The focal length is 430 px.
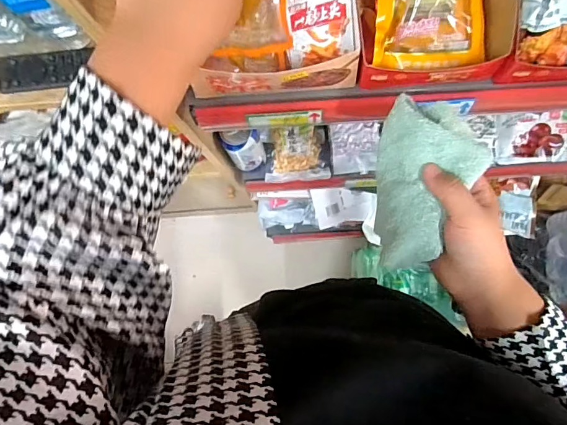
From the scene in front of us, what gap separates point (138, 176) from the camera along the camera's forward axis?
295mm

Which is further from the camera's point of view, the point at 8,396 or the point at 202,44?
the point at 202,44

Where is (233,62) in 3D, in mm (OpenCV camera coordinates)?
(-54, -164, 497)

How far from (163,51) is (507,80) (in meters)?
0.37

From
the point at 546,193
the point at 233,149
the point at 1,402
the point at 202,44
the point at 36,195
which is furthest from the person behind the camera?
the point at 546,193

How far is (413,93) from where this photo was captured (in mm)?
485

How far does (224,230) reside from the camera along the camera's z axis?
141.8 centimetres

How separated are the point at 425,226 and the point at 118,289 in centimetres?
24.8

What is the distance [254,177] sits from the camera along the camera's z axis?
0.88 m

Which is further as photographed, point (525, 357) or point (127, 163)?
point (525, 357)

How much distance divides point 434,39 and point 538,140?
1.580 ft

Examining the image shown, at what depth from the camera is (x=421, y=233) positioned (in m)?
0.37

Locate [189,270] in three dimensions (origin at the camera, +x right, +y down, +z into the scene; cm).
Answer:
(-30.1, 19.3, 143.1)

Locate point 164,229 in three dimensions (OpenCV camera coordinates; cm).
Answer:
(-37.8, 6.0, 142.7)

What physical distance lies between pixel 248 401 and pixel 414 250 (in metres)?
0.22

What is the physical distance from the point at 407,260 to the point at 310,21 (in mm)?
267

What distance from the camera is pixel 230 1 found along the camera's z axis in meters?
0.31

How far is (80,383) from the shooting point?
23.5cm

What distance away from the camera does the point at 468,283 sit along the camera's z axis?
349mm

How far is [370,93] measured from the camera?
48.9 cm

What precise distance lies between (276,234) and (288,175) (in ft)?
1.30

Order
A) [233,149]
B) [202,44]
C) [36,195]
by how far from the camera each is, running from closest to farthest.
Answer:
[36,195] → [202,44] → [233,149]

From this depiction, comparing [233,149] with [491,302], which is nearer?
[491,302]
